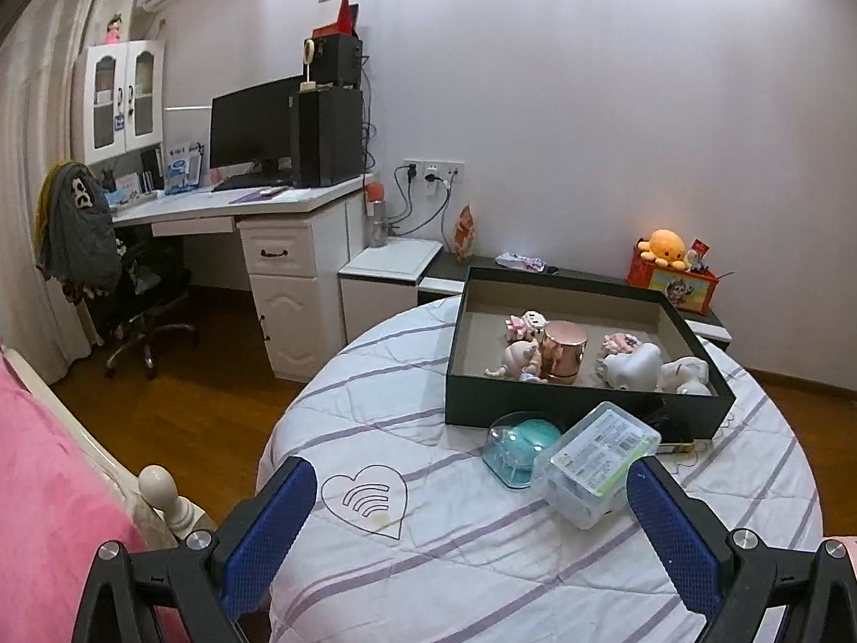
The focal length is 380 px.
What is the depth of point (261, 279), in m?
1.160
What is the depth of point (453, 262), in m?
1.475
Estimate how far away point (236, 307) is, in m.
1.858
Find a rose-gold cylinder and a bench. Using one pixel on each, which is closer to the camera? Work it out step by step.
Rose-gold cylinder: pixel (563, 352), depth ≈ 36.7 cm
Bench: pixel (478, 560), depth ≈ 22.3 cm
Depths: 22.3 < 36.7
Answer: bench
